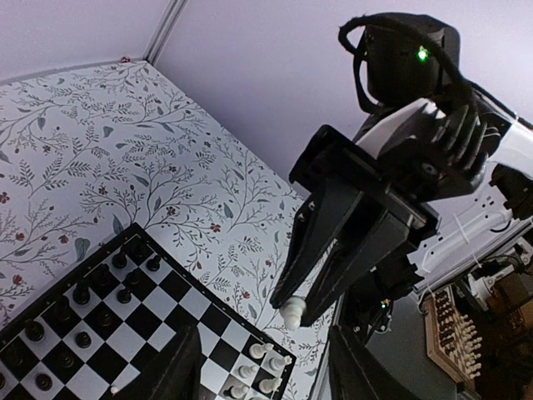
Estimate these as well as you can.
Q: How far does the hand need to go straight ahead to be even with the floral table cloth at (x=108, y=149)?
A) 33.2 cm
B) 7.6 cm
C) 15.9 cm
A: A
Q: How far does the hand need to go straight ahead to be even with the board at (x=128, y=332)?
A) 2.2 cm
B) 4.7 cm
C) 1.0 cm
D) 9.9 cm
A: D
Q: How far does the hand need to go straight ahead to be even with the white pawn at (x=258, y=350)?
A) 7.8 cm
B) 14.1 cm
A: B
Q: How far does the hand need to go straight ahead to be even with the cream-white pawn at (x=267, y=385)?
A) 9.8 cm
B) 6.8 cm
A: A
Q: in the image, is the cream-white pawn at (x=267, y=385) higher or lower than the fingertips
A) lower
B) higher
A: A
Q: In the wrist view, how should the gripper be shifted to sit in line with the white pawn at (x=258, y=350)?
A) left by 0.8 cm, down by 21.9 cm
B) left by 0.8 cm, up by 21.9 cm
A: A
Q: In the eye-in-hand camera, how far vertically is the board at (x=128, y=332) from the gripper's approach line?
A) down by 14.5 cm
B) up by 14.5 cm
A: A
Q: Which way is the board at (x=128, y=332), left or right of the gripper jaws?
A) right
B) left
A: B
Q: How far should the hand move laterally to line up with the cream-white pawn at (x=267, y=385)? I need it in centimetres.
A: right by 0.4 cm
